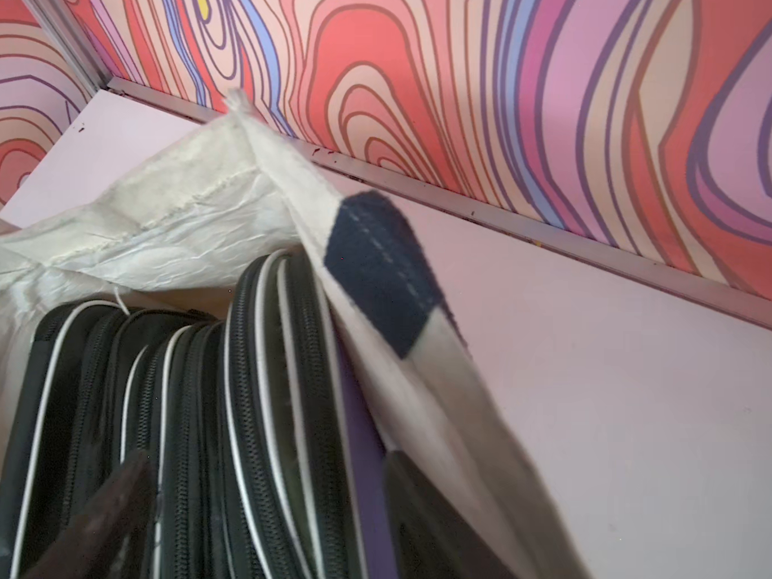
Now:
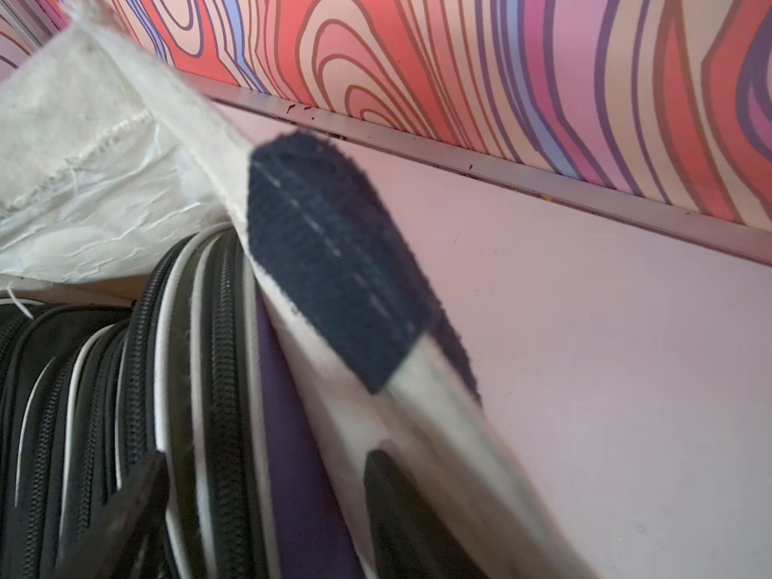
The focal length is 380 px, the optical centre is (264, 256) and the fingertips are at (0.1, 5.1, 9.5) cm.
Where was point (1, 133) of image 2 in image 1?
[159, 176]
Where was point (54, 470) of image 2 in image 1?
[155, 433]
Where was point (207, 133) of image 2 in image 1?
[310, 186]
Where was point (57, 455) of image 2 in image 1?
[156, 422]
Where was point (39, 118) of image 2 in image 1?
[187, 167]
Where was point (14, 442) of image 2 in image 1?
[117, 412]
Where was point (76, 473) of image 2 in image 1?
[174, 435]
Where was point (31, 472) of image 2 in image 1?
[135, 434]
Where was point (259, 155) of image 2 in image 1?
[347, 202]
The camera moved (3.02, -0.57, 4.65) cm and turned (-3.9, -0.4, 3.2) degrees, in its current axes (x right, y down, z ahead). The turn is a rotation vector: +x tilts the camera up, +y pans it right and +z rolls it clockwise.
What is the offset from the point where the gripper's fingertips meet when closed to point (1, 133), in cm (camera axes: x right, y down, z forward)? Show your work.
Match in image 1: (159, 176)
Lens distortion: small
With the camera's turn undone = (159, 176) rotated by (3.9, 0.4, -3.2) degrees = (155, 155)
Shift in x = 155 - 1 = 154 px
Pixels from centre = 155 - 264 = -109 px
Depth = (focal length * move right - pixels from centre * move ahead) / shift = (380 * 3.02 - (-109) * 4.65) / 154 = (1147.6 - (-506.85)) / 154 = 1654.45 / 154 = 10.7 cm
Right of the camera ~ -7.4 cm
Down from the camera ~ -3.3 cm
From the fingertips = (right, down, depth) - fingertips = (-7.4, -3.3, 10.7) - (0.1, 5.1, 9.5) = (-7.5, -8.4, 1.2) cm
Between the fingers? no
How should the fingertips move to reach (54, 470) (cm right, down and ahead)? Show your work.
Match in image 1: (155, 433)
Lens distortion: small
With the camera's turn undone = (155, 433) rotated by (3.9, 0.4, -3.2) degrees = (170, 408)
Shift in x = 170 - 54 = 116 px
Pixels from centre = 170 - 264 = -94 px
Depth = (focal length * move right - pixels from centre * move ahead) / shift = (380 * 3.02 - (-94) * 4.65) / 116 = (1147.6 - (-437.1)) / 116 = 1584.7 / 116 = 13.7 cm
Right of the camera ~ -7.5 cm
Down from the camera ~ 7.2 cm
From the fingertips = (right, down, depth) - fingertips = (-7.5, 7.2, 13.7) - (0.1, 5.1, 9.5) = (-7.6, 2.1, 4.2) cm
Between the fingers? no
